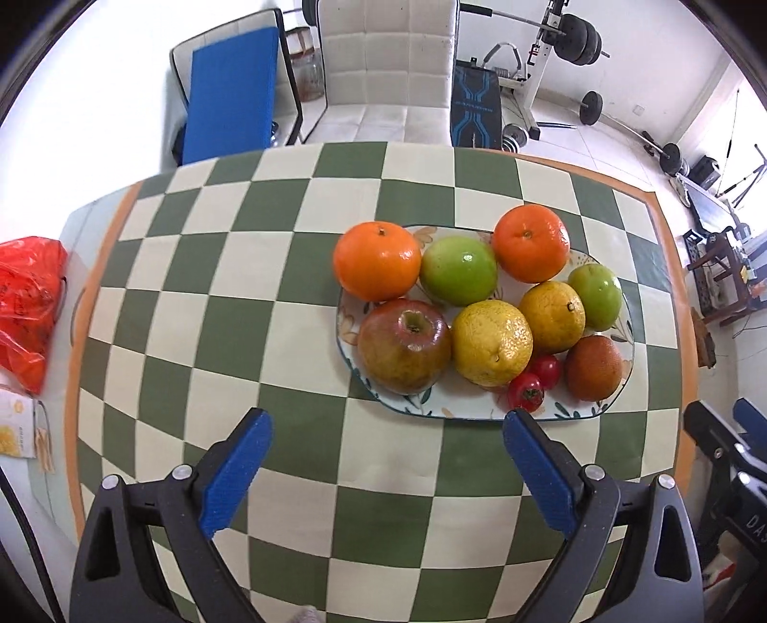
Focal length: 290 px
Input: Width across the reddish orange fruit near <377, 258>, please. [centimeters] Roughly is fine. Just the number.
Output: 6
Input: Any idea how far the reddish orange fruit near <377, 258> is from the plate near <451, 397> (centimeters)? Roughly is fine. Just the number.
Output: 12
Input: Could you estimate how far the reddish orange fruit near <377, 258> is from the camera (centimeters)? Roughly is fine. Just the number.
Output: 19
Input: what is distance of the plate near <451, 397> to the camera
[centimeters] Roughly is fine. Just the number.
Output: 22
